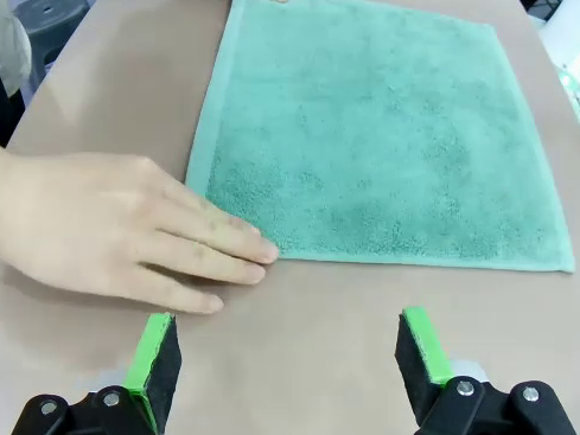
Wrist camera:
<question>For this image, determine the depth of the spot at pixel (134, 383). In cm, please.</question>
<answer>The spot at pixel (134, 383) sits about 10.2 cm away.</answer>
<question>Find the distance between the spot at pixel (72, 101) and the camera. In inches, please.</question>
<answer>Close to 14.1 in.</answer>
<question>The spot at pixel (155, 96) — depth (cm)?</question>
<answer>Its depth is about 36.9 cm.</answer>
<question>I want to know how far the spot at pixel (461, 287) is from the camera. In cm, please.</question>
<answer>The depth is 30.5 cm.</answer>
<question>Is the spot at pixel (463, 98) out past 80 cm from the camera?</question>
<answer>no</answer>
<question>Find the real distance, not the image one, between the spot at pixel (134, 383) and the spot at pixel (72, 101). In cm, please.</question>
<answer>My estimate is 33.9 cm.</answer>
